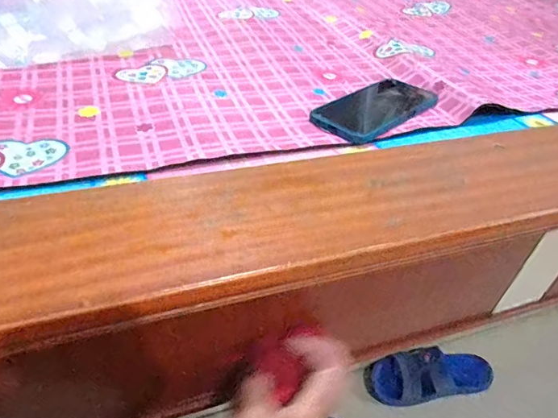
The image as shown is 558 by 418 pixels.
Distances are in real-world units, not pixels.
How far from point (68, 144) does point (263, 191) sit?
0.20m

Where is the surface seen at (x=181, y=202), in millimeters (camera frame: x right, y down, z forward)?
(-80, -5, 367)

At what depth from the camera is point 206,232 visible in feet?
1.13

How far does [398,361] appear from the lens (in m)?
0.96

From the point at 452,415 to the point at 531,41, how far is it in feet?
2.38

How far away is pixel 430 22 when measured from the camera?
79.5 cm

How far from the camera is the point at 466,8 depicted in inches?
33.84

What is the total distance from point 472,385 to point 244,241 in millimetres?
797

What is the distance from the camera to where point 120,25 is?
594 millimetres

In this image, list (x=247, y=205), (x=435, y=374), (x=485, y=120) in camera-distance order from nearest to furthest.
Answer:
(x=247, y=205) < (x=485, y=120) < (x=435, y=374)

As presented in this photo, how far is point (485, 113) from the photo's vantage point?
52.8 cm

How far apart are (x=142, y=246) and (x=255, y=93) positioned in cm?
28.1

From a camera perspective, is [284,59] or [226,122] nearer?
[226,122]

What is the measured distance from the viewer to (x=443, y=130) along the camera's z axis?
19.33 inches

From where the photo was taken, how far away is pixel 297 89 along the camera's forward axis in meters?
0.56

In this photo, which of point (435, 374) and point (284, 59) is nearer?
point (284, 59)

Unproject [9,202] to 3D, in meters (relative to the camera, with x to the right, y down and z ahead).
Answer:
(-0.209, -0.005, 0.351)

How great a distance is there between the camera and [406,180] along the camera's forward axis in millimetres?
412

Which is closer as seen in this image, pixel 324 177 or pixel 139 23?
pixel 324 177

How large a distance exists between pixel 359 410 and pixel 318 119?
2.297ft

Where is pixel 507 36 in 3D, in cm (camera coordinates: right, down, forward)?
(39.5, -29.8, 76.1)

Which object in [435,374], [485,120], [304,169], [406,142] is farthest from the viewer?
[435,374]

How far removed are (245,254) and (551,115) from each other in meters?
0.43
